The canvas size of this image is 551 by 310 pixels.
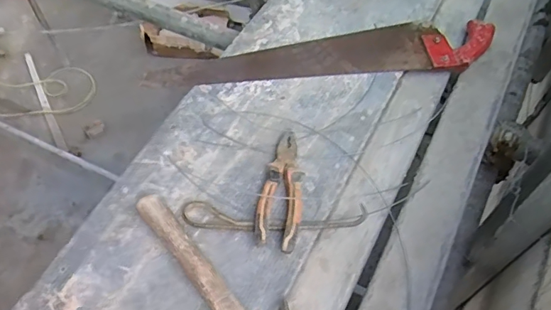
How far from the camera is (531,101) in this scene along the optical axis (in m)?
1.020

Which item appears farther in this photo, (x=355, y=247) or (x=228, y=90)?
(x=228, y=90)

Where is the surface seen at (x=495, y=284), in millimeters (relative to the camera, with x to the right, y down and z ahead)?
(339, 199, 719)

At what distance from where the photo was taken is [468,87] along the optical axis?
0.784 meters

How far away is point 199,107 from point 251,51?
145 mm

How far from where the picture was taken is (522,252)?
0.656 metres

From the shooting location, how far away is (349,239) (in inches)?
25.35

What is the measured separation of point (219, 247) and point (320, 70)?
34.3 centimetres

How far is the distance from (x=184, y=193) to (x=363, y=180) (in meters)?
0.262

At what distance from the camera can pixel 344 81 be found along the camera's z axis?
77.3cm

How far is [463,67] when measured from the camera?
2.587 feet

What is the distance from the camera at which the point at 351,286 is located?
616mm

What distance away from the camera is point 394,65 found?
2.596ft

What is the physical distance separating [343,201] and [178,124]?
285mm

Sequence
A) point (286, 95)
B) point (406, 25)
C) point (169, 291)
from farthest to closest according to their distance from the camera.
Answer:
point (406, 25), point (286, 95), point (169, 291)

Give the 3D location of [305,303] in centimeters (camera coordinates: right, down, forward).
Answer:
(3.9, 19.1, 59.9)

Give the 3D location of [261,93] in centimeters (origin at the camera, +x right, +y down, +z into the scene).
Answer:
(-2.3, -10.1, 76.4)

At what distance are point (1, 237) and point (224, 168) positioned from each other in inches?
93.09

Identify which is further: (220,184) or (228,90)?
(228,90)

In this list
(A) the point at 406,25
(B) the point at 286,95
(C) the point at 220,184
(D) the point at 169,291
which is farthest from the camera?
(A) the point at 406,25

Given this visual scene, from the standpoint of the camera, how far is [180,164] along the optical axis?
2.282 ft

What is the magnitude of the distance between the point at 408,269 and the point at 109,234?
1.331 feet

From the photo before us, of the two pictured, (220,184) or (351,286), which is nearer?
(351,286)
